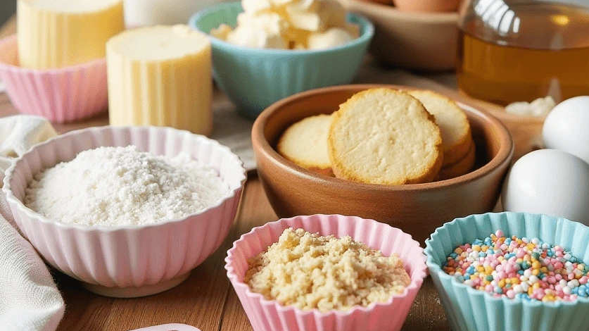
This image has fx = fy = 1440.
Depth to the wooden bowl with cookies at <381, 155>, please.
The wooden bowl with cookies at <381, 155> sits about 72.3cm away.
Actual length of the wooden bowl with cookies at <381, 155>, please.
It's about 13.0cm long.
